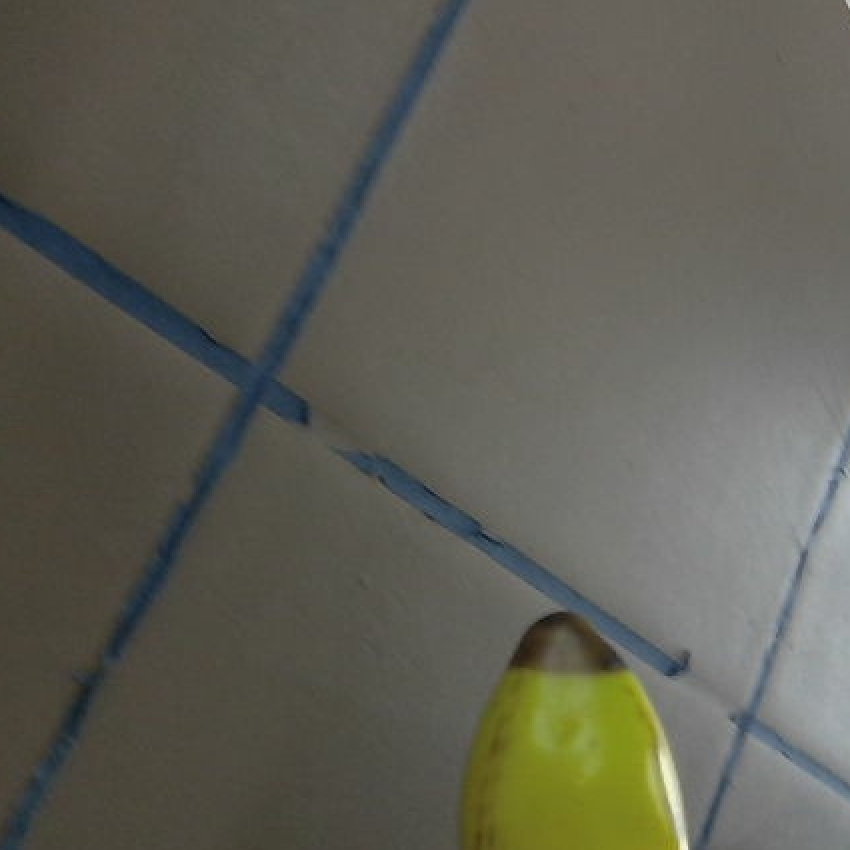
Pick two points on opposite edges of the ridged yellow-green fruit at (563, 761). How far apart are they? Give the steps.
Actual size ≈ 4.2 cm
Edge pixels: (471, 761), (671, 761)
Size in pixels = 671 - 471 = 200 px
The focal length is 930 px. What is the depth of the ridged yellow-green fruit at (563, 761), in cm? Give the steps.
Depth = focal length * actual size / size in pixels = 930 * 4.2 / 200 = 19.5 cm
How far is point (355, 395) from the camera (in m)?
0.36
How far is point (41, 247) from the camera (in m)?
0.28
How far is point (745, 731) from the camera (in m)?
0.58
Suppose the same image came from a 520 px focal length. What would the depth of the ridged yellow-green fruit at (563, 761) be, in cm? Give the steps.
Depth = focal length * actual size / size in pixels = 520 * 4.2 / 200 = 10.9 cm
